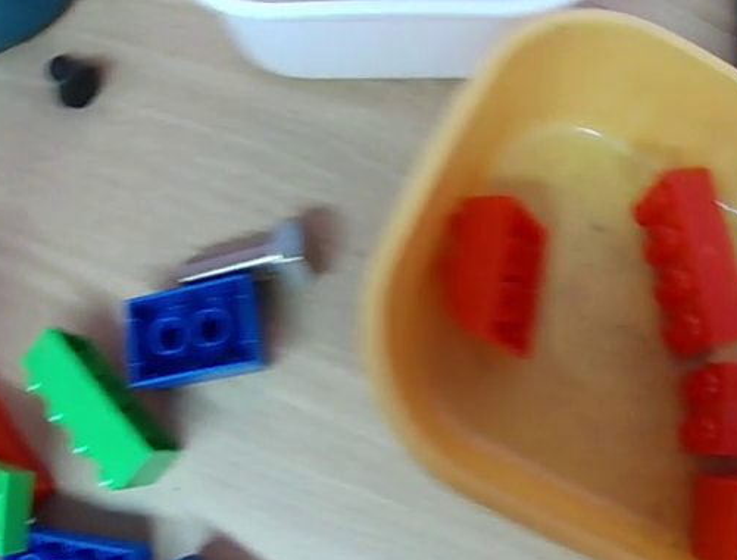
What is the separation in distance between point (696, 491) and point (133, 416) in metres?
0.207

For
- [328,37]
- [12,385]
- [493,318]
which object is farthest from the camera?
[12,385]

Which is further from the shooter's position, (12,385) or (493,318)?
(12,385)

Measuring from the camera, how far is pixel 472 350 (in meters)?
0.218

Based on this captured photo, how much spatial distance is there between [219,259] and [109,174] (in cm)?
7.8

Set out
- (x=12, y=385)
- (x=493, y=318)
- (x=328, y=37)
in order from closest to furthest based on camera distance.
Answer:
(x=493, y=318) < (x=328, y=37) < (x=12, y=385)

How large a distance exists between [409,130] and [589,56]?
8.0 centimetres

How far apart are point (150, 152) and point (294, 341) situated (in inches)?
4.24

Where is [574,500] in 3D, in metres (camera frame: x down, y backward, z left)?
(0.077, -0.201, -0.073)

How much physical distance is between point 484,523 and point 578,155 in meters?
0.147

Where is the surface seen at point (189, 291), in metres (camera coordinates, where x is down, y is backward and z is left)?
(0.003, -0.212, 0.063)

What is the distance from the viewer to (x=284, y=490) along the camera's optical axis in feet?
0.703

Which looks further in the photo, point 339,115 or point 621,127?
point 339,115

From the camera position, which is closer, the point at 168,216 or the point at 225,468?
the point at 225,468

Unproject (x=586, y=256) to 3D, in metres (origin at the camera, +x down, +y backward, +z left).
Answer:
(-0.010, -0.224, -0.082)

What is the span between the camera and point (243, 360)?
20.7cm

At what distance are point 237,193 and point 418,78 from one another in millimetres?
86

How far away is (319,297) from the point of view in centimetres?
23.1

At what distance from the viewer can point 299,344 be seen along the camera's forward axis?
22.7cm

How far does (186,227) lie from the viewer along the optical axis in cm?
24.3

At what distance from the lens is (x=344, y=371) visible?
0.224 m

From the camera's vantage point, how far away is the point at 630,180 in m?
0.231

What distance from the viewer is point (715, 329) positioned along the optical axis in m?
0.183
